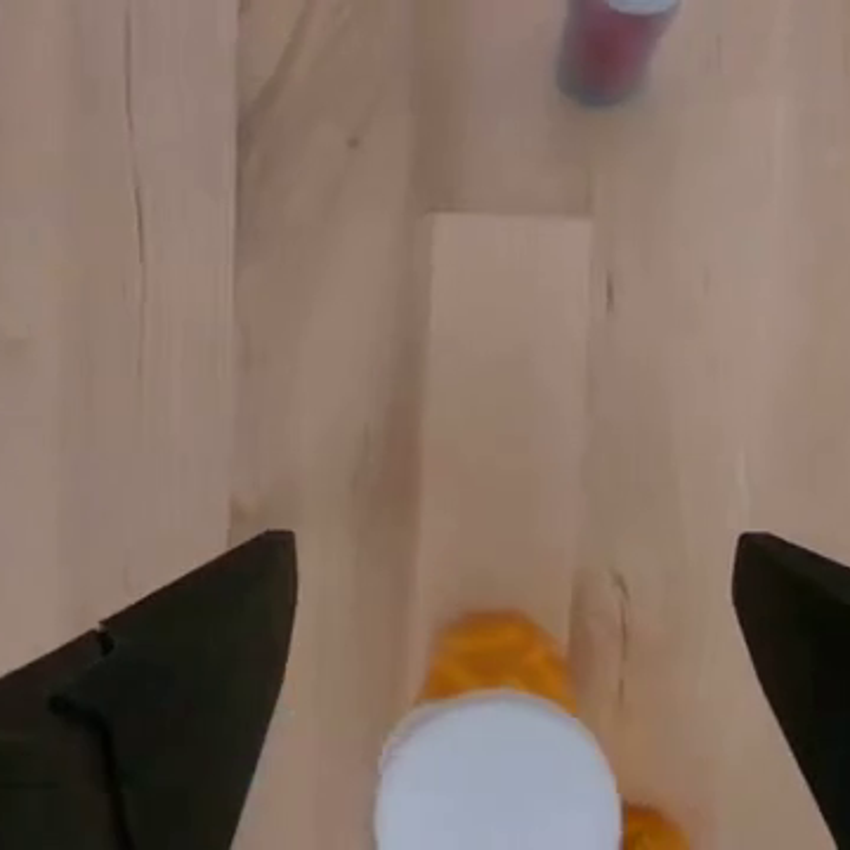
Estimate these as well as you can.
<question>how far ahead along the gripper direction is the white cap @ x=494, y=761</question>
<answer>Estimated 1.1cm.</answer>
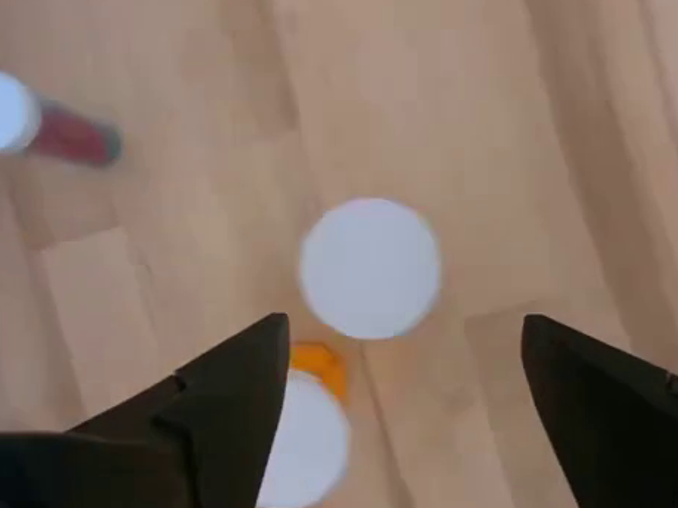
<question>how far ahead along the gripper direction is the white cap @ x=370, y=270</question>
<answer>Estimated 4.2cm.</answer>
